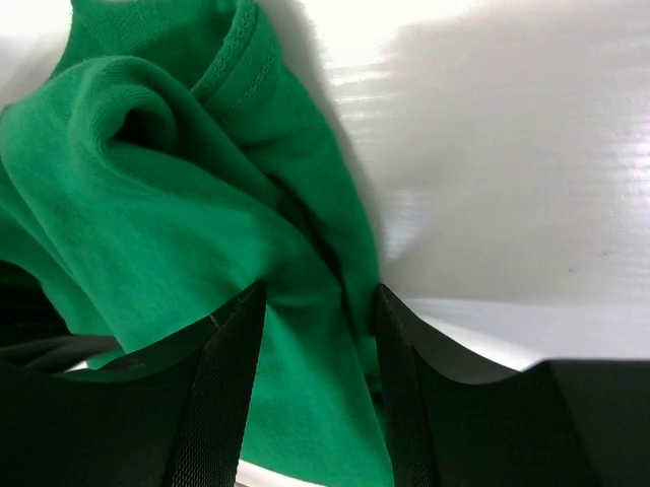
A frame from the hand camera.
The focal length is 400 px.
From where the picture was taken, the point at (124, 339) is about 7.0 inches away.
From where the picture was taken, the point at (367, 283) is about 5.6 inches away.
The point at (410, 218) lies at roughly 5.1 inches from the camera.
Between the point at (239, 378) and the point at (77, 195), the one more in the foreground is the point at (239, 378).
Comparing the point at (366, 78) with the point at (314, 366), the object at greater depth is the point at (314, 366).
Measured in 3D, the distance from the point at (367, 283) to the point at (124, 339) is 4.5 inches.
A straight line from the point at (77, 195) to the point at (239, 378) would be 3.5 inches long.
